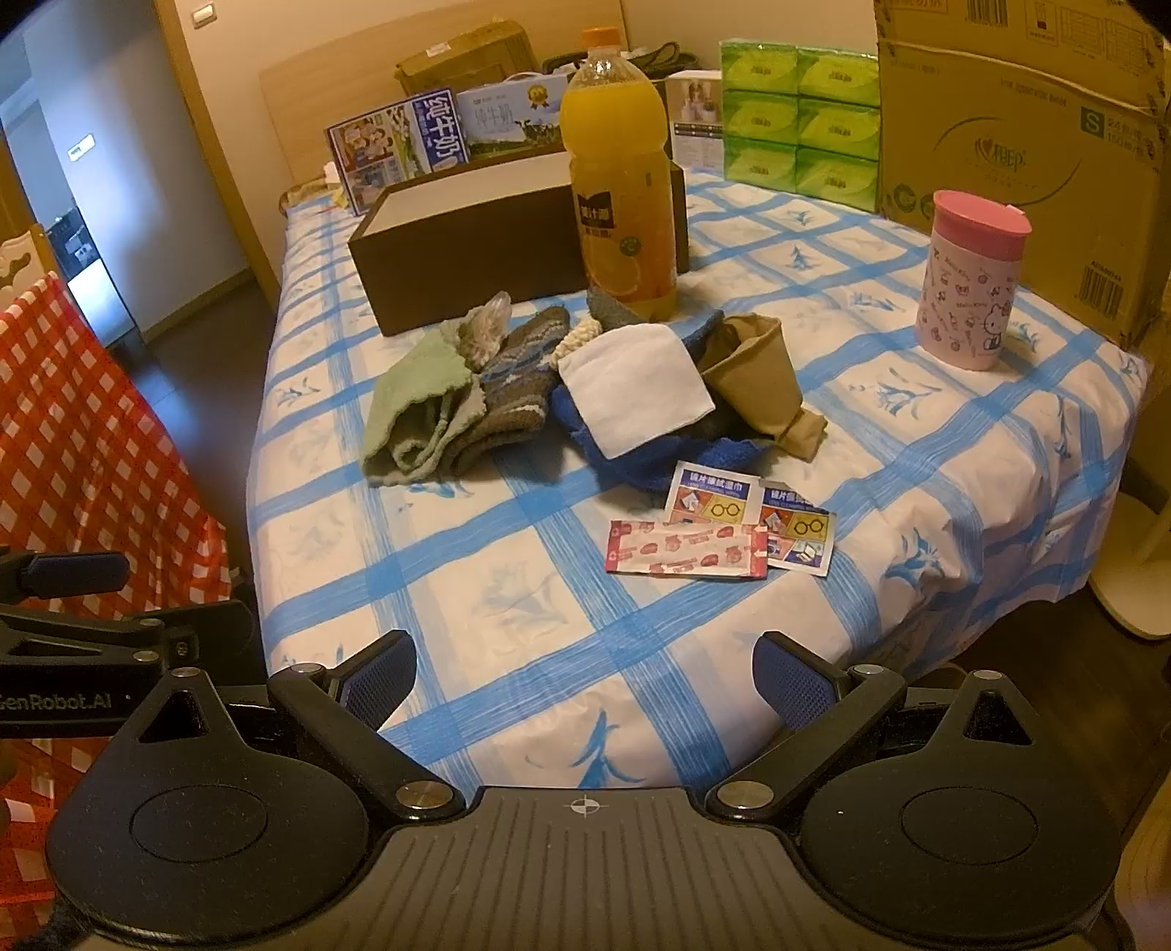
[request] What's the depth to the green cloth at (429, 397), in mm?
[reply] About 366 millimeters.
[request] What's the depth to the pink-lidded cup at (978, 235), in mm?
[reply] About 298 millimeters.
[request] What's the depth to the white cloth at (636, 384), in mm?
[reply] About 308 millimeters.
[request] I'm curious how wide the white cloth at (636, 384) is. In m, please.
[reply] About 0.073 meters.
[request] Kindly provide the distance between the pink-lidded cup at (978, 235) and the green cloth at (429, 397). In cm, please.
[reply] About 43.1 centimeters.
